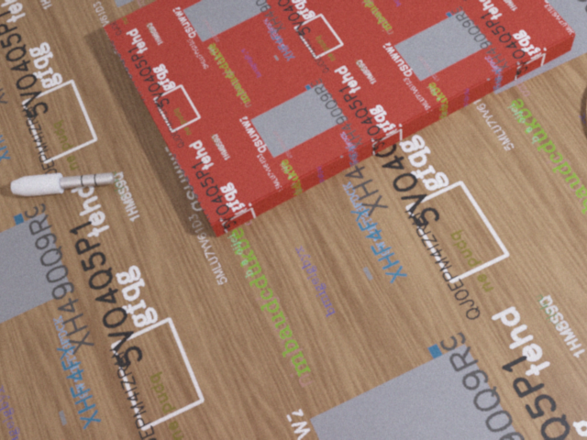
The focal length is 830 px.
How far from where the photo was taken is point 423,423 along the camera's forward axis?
385mm

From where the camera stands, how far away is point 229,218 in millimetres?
428

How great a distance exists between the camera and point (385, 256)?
0.423 metres

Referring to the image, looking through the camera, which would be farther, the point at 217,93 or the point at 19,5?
the point at 19,5

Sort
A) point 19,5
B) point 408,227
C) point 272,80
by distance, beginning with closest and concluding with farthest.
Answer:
1. point 408,227
2. point 272,80
3. point 19,5

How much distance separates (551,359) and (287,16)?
236 millimetres

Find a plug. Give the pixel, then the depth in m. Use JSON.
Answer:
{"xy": [57, 183], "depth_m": 0.452}

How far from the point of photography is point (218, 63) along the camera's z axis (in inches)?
18.40

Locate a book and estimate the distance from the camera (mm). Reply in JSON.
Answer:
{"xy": [315, 82], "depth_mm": 454}

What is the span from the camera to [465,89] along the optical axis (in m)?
0.441

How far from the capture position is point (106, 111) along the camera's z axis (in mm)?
481

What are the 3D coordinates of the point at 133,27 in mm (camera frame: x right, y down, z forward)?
(-94, -113, 486)

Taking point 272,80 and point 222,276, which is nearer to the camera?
point 222,276

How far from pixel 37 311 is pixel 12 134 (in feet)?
0.373

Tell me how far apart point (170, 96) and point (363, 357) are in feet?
0.589

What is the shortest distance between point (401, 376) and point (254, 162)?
133 mm

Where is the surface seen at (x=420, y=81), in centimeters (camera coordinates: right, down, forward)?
(6.8, -7.4, 44.7)

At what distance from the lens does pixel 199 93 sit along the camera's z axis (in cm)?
46.0

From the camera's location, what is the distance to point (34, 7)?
52.2 cm
